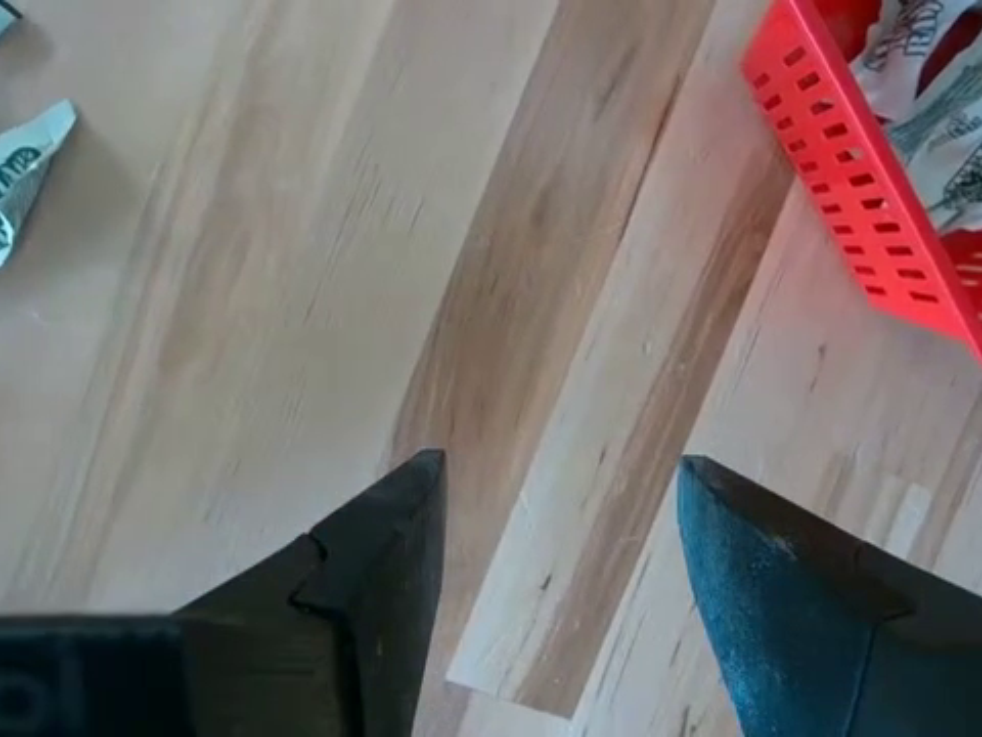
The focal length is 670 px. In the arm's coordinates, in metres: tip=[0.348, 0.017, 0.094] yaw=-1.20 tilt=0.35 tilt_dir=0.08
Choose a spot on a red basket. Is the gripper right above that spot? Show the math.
Red basket: at (917, 226)
Where the gripper would land: (514, 433)
Offset right in the picture ≈ 0.090 m
Offset up in the picture ≈ 0.053 m
Picture right, in the arm's axes = (cos(yaw), sin(yaw)) = (cos(-1.20), sin(-1.20)) = (0.362, -0.932)
Picture up, in the arm's axes = (-sin(yaw), cos(yaw)) = (0.932, 0.362)
Move = offset right · picture right + offset up · picture up = 0.090 · (0.362, -0.932) + 0.053 · (0.932, 0.362) = (0.082, -0.065) m
New position = tip + move = (0.348, 0.017) + (0.082, -0.065) = (0.430, -0.048) m
Distance to move = √(0.082² + (-0.065)²) = 0.105 m
Lined up (within 0.02 m)? 0.105 ≥ 0.02, so no
